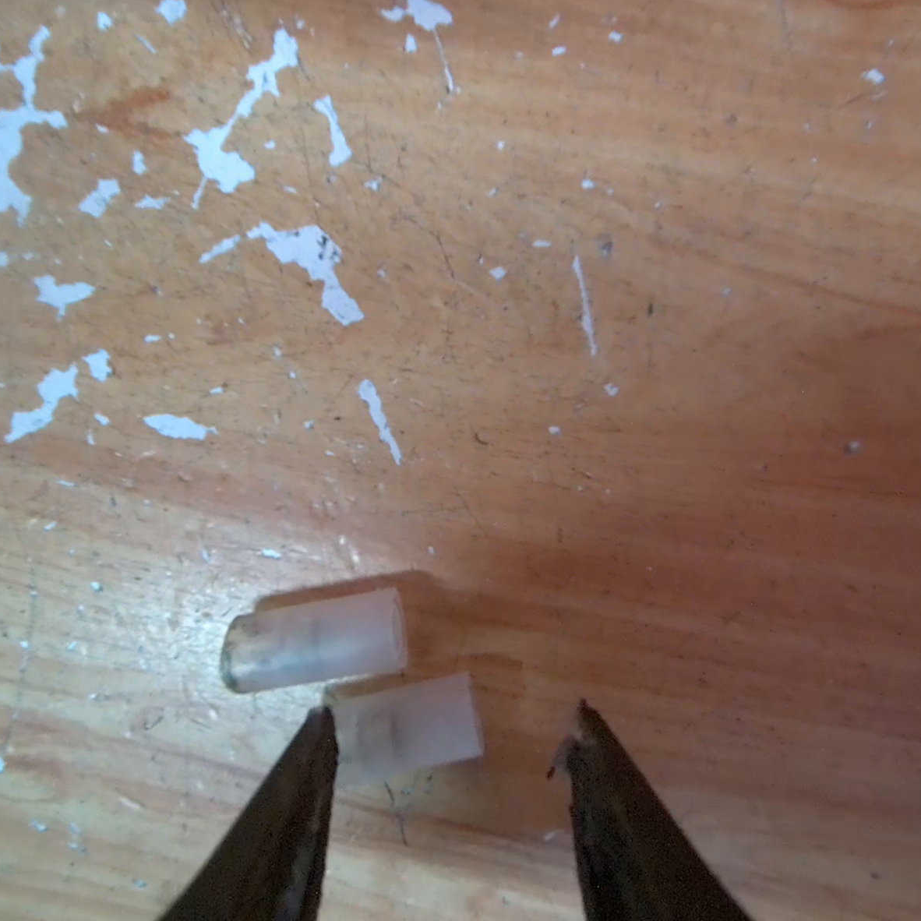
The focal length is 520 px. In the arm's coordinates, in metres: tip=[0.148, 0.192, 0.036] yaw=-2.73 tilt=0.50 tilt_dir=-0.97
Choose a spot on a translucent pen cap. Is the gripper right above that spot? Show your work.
Translucent pen cap: at (327, 640)
Going straight down, the gripper lands at: (453, 704)
Error right in the image ≈ -0.026 m
Error up in the image ≈ 0.013 m
Image right, in the arm's axes = (cos(yaw), sin(yaw)) = (cos(-2.73), sin(-2.73)) = (-0.916, -0.400)
Image up, in the arm's axes = (-sin(yaw), cos(yaw)) = (0.400, -0.916)
Move = error right × image right + error up × image up = -0.026 × (-0.916, -0.400) + 0.013 × (0.400, -0.916) = (0.029, -0.002) m
Goal = tip + move = (0.148, 0.192) + (0.029, -0.002) = (0.177, 0.190) m
Distance to move = √(0.029² + (-0.002)²) = 0.029 m
Lined up (within 0.02 m)? 0.029 ≥ 0.02, so no
